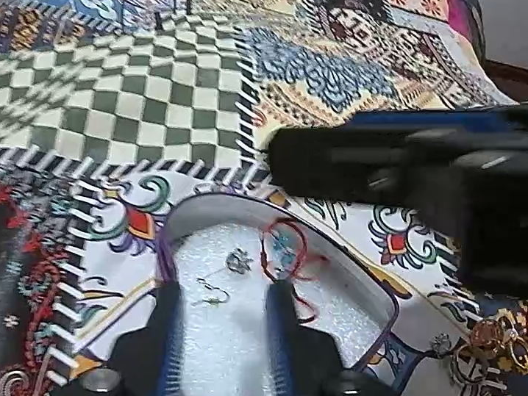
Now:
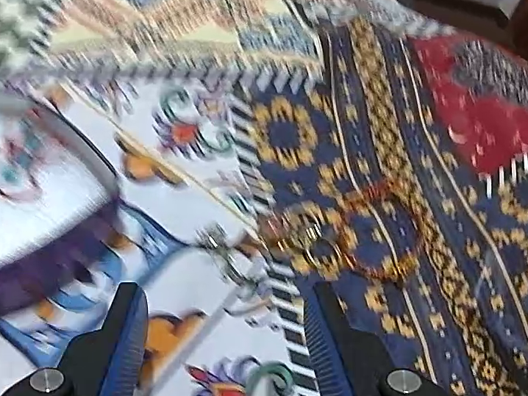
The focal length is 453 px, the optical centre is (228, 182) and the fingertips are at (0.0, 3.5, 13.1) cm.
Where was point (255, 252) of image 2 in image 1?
[471, 355]
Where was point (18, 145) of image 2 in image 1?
[270, 260]
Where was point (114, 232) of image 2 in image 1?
[374, 352]
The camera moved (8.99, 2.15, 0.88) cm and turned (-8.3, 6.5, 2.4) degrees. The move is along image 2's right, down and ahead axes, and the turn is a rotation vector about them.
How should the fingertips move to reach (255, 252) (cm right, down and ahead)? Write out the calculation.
Same point in image 1: (471, 355)
Lens distortion: too large to triangulate
Depth: about 20.6 cm
Right of the camera = (x - centre x) * depth / focal length = (255 - 228) * 20.6 / 453 = 1.2 cm
Down from the camera = (y - centre y) * depth / focal length = (252 - 182) * 20.6 / 453 = 3.2 cm
From the fingertips = (right, down, depth) - fingertips = (1.2, 3.2, 20.6) - (0.0, 3.5, 13.1) = (1.2, -0.3, 7.5) cm
If I closed now, would that point be between the fingertips? no
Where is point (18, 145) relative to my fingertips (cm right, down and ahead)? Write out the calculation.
Same point in image 1: (270, 260)
Lens distortion: too large to triangulate
Depth: about 17.9 cm
Right of the camera: about -9.0 cm
Down from the camera: about -1.6 cm
From the fingertips = (right, down, depth) - fingertips = (-9.0, -1.6, 17.9) - (0.0, 3.5, 13.1) = (-9.0, -5.1, 4.8) cm
If I closed now, would that point be between the fingertips? no
